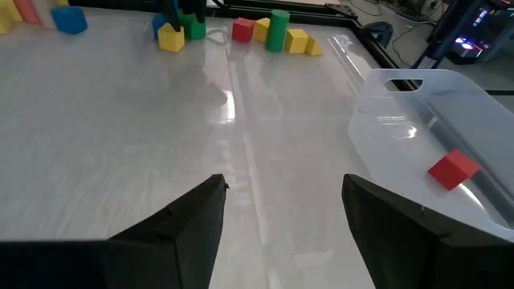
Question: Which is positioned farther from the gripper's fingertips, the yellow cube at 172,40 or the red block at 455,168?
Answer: yellow cube

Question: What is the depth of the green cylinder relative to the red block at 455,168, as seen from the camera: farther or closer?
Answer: farther

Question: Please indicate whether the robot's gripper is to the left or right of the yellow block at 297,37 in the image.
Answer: left

